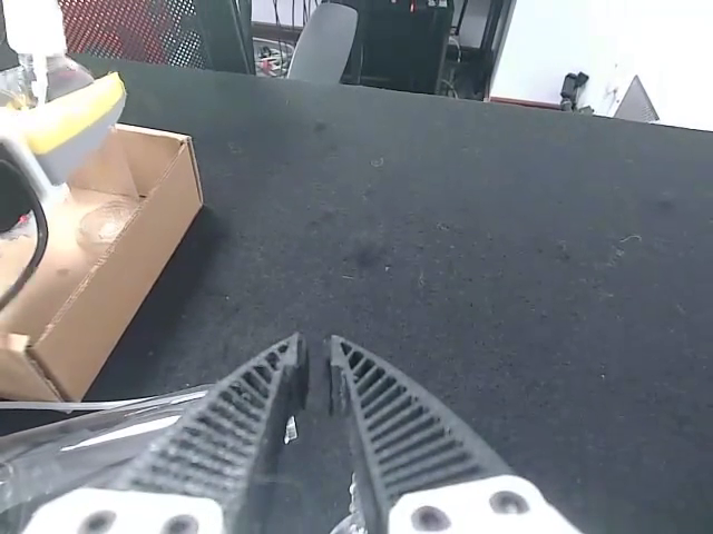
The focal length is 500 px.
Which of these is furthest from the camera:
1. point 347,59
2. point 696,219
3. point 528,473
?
point 347,59

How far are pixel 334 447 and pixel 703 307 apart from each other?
0.210m

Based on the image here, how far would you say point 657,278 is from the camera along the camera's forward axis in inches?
11.07

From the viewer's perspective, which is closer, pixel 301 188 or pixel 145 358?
pixel 145 358

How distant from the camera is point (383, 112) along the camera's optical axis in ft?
1.238

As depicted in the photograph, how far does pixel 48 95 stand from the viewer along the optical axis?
8.40 inches

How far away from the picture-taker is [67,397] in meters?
0.221

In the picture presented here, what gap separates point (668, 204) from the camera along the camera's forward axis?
321 millimetres

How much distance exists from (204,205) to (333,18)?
443 millimetres

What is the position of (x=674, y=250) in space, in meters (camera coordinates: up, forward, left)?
(0.006, 0.295, -0.189)

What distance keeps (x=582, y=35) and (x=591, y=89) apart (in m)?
0.126

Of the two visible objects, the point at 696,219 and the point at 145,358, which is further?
the point at 696,219

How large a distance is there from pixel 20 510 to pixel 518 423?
0.680 feet

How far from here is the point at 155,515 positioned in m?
0.073

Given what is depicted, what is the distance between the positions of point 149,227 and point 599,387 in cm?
23.6

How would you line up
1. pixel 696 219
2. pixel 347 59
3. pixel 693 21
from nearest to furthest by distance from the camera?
pixel 696 219
pixel 347 59
pixel 693 21

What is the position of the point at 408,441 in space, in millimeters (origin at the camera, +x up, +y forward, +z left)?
(-34, 94, -11)

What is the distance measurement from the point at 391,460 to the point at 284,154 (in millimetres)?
280

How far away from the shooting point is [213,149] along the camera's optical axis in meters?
0.344

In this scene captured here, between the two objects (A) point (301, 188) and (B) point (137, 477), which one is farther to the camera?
(A) point (301, 188)

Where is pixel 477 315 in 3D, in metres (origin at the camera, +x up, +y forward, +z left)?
(-0.028, 0.263, -0.066)

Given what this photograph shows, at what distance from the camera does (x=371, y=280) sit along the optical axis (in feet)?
0.902

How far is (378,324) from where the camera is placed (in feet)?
0.845
